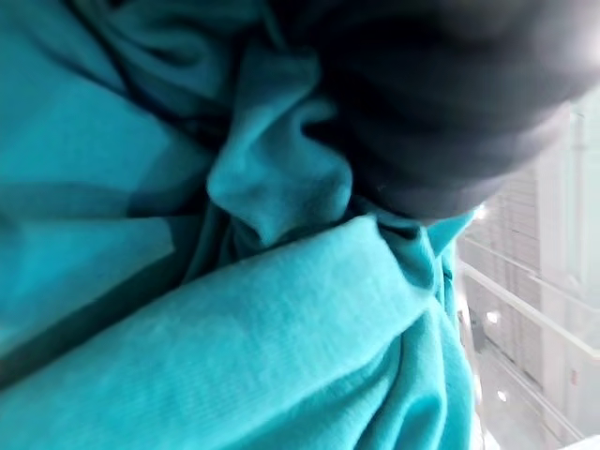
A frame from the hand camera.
Find the distance between pixel [547, 24] and the camera.
Options: 7.1 centimeters | 13.7 centimeters
7.1 centimeters
What's the straight distance from pixel [483, 147] over to pixel [183, 311]?
Options: 6.6 centimeters | 10.6 centimeters
10.6 centimeters
Give me the range from the camera to pixel [483, 147].
Options: 5.6 centimeters | 16.0 centimeters | 9.5 centimeters | 26.9 centimeters
9.5 centimeters
